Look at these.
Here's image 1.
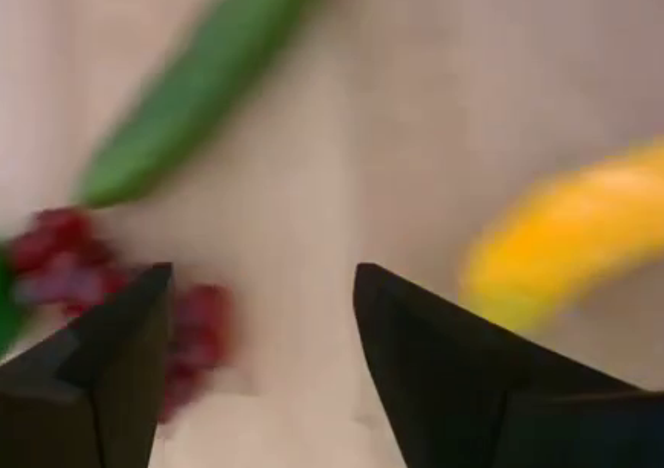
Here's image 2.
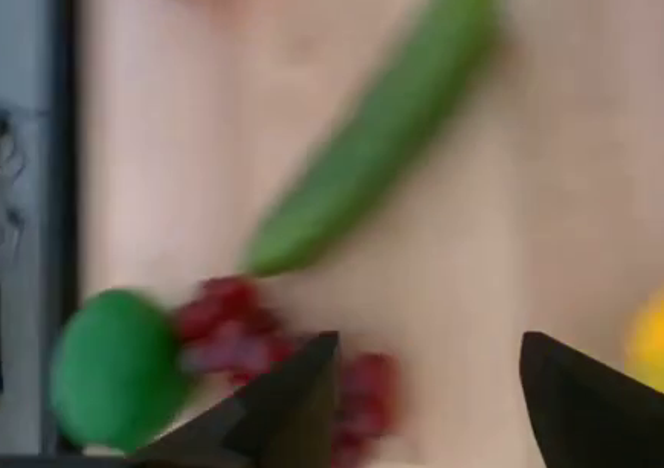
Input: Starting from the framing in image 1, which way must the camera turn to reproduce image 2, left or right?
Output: left
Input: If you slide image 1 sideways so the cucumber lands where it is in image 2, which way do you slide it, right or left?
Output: right
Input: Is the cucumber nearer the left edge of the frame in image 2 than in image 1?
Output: no
